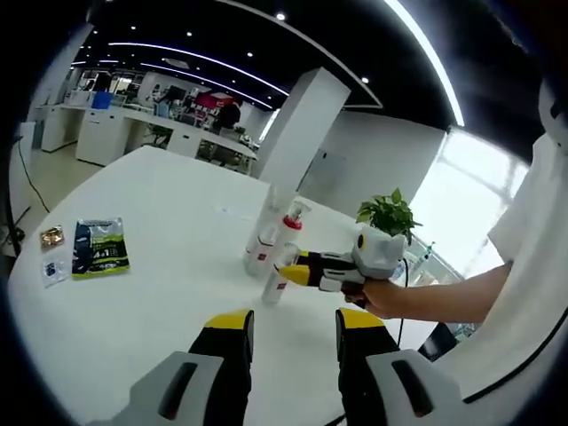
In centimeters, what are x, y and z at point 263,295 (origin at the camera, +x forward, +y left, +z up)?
(32.6, 5.4, -12.9)

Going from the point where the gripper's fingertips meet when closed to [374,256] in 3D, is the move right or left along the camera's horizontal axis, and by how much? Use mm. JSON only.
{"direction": "right", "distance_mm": 129}

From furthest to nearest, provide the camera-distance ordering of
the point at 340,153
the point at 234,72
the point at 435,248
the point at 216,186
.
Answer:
the point at 234,72 → the point at 340,153 → the point at 435,248 → the point at 216,186

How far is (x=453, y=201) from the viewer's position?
172.1 cm

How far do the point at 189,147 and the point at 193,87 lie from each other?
4833 millimetres

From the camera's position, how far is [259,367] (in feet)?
0.648

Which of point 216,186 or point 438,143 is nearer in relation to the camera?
point 216,186

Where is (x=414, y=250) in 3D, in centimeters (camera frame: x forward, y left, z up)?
(199.5, -153.4, -32.1)

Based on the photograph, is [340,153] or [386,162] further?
[340,153]

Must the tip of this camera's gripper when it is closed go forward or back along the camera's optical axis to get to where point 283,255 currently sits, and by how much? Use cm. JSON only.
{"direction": "forward", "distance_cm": 17.9}

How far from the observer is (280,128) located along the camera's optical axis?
259.3 cm

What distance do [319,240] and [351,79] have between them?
9.961ft

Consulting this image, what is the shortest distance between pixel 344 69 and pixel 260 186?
2.531m

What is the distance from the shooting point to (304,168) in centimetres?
299.5

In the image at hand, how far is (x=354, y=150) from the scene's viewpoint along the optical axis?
3.146 meters

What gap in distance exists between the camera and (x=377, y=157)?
2.729 metres

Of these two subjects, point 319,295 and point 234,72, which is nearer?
point 319,295

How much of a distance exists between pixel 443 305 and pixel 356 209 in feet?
9.240

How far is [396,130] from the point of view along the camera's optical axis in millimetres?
2494

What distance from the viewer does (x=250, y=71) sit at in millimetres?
3405

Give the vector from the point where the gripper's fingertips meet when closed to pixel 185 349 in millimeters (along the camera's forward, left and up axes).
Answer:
(44, 130, -104)

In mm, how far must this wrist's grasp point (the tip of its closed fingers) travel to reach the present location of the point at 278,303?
235

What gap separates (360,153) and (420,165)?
1168mm

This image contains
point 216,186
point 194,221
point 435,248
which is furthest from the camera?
point 435,248

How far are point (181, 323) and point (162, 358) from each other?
0.064 meters

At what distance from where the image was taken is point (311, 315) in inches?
13.52

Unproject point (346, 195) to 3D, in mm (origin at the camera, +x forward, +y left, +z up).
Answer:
(3110, -932, 508)
